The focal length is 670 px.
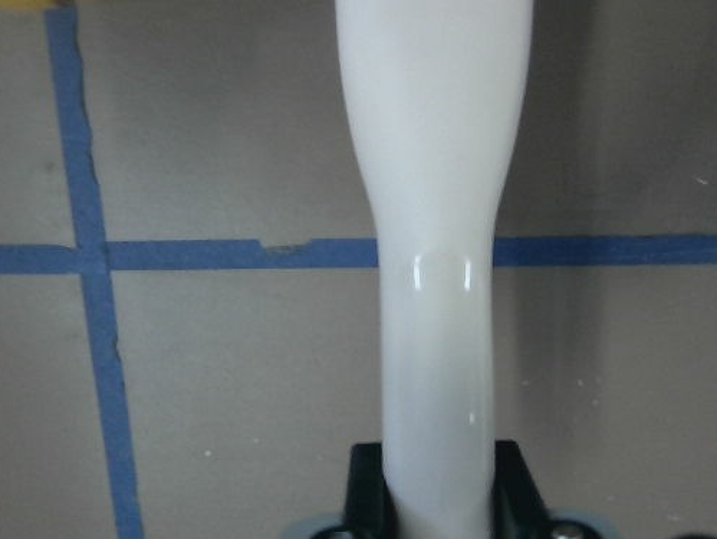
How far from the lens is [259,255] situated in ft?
0.71

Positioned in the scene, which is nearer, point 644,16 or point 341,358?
point 644,16

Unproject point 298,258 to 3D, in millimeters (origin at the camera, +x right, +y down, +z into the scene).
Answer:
(-19, -4, 216)

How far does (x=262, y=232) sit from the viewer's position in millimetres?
214

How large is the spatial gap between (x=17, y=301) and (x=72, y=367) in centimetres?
2.8

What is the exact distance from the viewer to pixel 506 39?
12.1 cm

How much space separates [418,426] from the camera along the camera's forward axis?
13.1 centimetres

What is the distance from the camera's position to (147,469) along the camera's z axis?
244mm

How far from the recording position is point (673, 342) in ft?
0.72

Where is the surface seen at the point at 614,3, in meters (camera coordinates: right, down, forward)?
(0.074, -0.077, 0.188)

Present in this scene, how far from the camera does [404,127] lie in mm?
123

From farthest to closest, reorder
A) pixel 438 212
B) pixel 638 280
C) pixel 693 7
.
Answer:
pixel 638 280, pixel 693 7, pixel 438 212

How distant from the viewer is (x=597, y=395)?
228 mm

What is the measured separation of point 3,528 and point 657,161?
0.26 m

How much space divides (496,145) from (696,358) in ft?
0.46

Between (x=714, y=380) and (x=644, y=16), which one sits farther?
(x=714, y=380)

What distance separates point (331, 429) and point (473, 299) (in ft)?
0.40

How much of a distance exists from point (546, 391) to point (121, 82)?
170 millimetres

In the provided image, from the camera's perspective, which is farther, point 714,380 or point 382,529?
point 714,380

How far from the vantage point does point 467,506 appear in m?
0.13

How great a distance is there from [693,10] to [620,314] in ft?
0.31

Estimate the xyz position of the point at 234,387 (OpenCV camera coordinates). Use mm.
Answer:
(-42, 40, 232)

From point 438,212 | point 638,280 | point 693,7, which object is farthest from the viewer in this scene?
point 638,280
